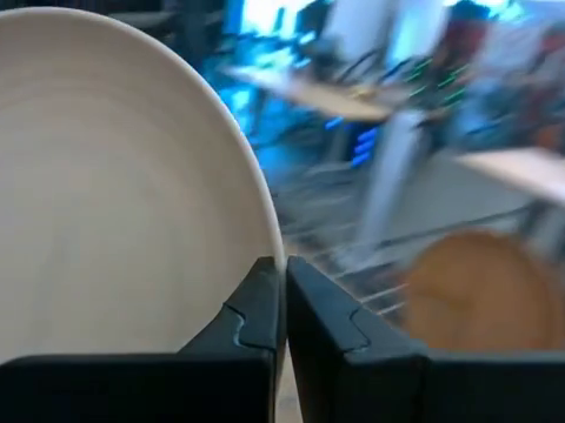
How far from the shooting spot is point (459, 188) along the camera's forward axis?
3.75m

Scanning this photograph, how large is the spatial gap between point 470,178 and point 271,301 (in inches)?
175.81

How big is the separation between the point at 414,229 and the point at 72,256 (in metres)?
2.89

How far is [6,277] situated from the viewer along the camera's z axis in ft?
0.45

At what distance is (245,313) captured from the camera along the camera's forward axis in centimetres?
7.2

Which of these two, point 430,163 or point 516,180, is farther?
point 430,163

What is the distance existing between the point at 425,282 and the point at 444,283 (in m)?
0.02

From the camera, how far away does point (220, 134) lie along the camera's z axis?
0.12 metres

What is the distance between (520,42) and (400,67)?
3.716ft

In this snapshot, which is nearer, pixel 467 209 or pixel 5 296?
pixel 5 296

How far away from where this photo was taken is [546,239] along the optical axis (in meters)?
2.04

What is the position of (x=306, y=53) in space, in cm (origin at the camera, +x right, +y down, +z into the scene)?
(23.8, -159.6, 386.8)

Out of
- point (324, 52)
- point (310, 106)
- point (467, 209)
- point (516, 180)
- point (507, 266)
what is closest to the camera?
point (507, 266)

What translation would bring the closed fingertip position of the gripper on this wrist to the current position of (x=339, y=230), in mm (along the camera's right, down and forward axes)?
(380, 113, 2539)

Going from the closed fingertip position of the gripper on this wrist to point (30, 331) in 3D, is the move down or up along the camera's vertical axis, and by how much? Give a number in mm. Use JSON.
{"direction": "down", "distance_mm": 28}

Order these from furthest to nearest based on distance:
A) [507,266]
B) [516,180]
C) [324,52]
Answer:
[324,52]
[516,180]
[507,266]

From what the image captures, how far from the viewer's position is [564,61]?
3683 millimetres

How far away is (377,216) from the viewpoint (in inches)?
85.54

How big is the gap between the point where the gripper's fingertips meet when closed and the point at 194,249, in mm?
47

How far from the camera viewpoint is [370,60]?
391.6 centimetres

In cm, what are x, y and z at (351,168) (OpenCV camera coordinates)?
(61.6, -39.0, 352.1)

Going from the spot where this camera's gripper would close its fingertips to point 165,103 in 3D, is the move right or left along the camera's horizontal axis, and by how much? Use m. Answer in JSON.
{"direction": "left", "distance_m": 0.044}

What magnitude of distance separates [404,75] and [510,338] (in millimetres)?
3785

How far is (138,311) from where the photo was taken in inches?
5.50

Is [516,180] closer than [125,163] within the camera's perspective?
No

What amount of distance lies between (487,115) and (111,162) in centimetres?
454.4

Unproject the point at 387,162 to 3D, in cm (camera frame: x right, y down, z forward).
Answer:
(54.4, -25.5, 203.3)
